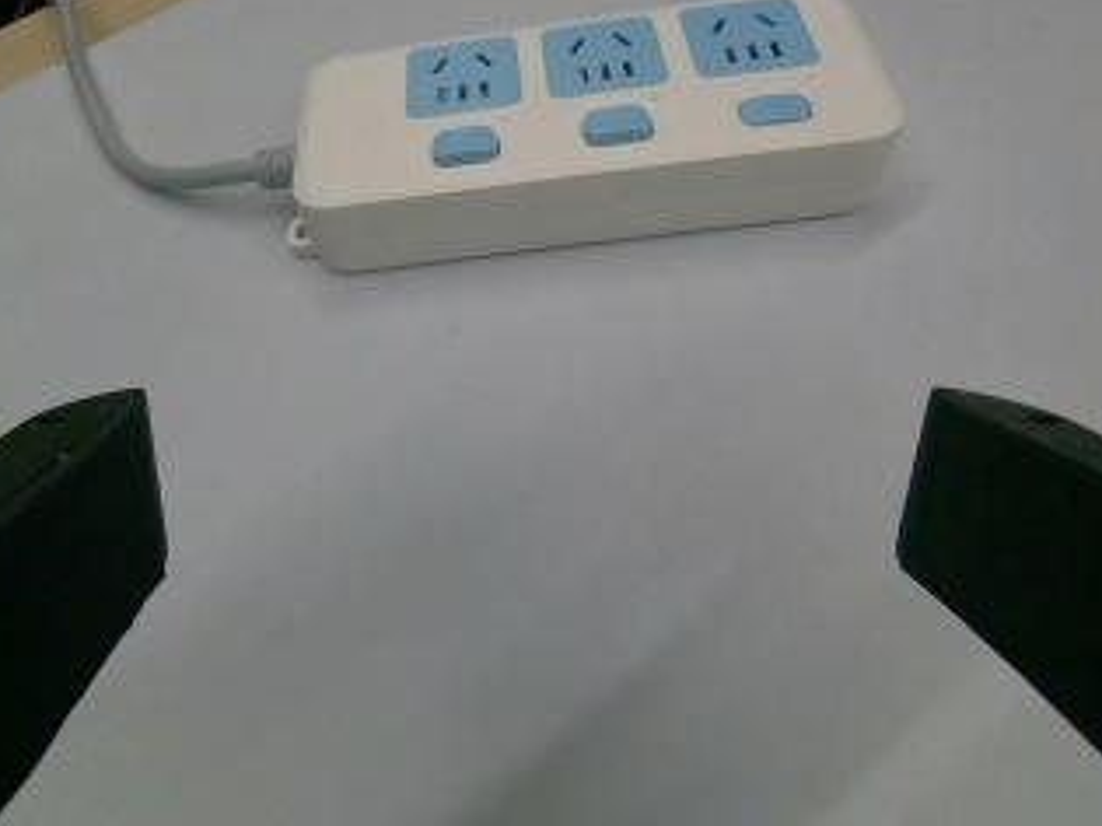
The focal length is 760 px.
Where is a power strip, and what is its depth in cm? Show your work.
Pixel: (683, 117)
Edges: (300, 166), (893, 92)
Apparent span = √((893 - 300)² + (166 - 92)²) = 598 px
Actual span ≈ 16.5 cm
Depth = focal length · actual span / apparent span = 760 · 16.5 / 598 = 21.0 cm
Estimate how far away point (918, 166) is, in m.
0.225
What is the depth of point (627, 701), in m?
0.158
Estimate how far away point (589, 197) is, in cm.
20.8
